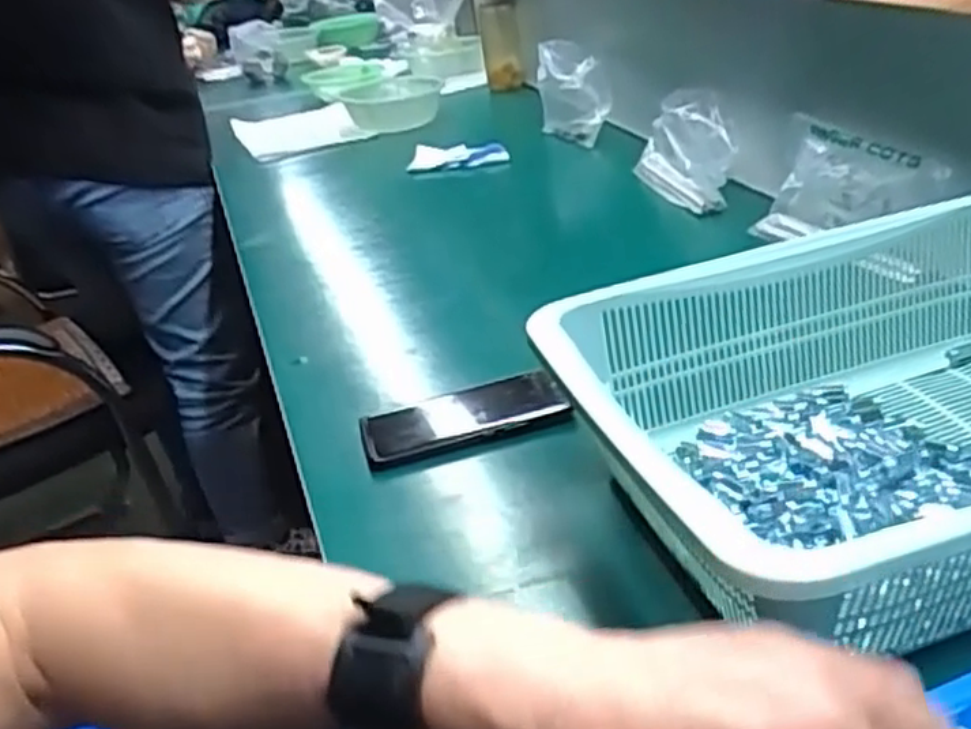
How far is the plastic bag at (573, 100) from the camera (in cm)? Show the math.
Endpoints: (573, 43), (573, 142)
Real span ≈ 15.5 cm
Span in pixels = 142 - 43 = 99 px
Focal length ≈ 890 px
Depth = focal length × real span / span in pixels = 890 × 15.5 / 99 = 139.3 cm
